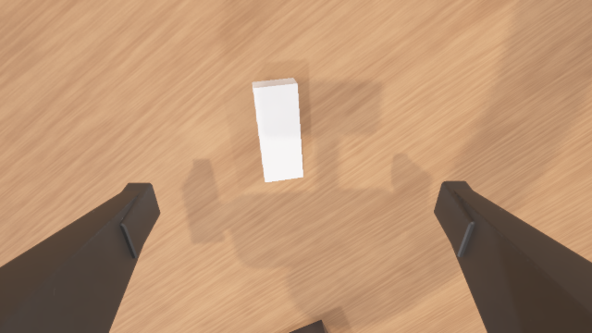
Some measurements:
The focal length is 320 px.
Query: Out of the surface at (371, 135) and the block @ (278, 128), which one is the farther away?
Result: Comparing how far the surface at (371, 135) and the block @ (278, 128) are from the camera, the farther is the surface at (371, 135).
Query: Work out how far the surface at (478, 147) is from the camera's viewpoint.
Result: The surface at (478, 147) sits 22.4 cm from the camera.
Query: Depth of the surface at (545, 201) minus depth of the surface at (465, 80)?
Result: The range offset of the surface at (545, 201) beyond the surface at (465, 80) is 6.3 cm.
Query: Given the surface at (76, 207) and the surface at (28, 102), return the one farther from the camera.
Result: Out of the surface at (76, 207) and the surface at (28, 102), the one further from the camera is the surface at (76, 207).
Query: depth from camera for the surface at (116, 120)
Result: From the lens, the surface at (116, 120) is about 17.3 cm away.
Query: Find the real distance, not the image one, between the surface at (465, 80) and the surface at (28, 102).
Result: Measured in 3D, the distance from the surface at (465, 80) to the surface at (28, 102) is 24.1 cm.
